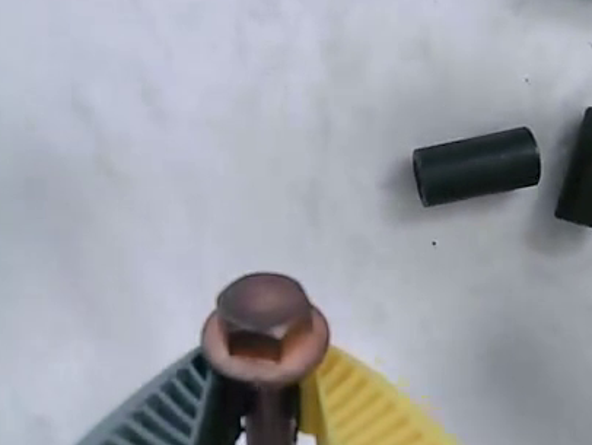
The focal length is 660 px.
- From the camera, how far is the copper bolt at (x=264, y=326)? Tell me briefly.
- The estimated depth of the copper bolt at (x=264, y=326) from the camera is 10.7cm.
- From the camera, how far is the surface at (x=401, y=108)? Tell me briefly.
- The estimated depth of the surface at (x=401, y=108) from the camera is 20.8cm.
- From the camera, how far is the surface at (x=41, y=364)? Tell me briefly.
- The estimated depth of the surface at (x=41, y=364) from the camera is 23.0cm.
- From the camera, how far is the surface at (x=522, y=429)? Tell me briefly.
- The estimated depth of the surface at (x=522, y=429) from the camera is 21.6cm.
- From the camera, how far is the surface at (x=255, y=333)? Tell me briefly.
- The estimated depth of the surface at (x=255, y=333) from the camera is 10.7cm.
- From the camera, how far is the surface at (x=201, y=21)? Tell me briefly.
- The estimated depth of the surface at (x=201, y=21) from the camera is 21.0cm.
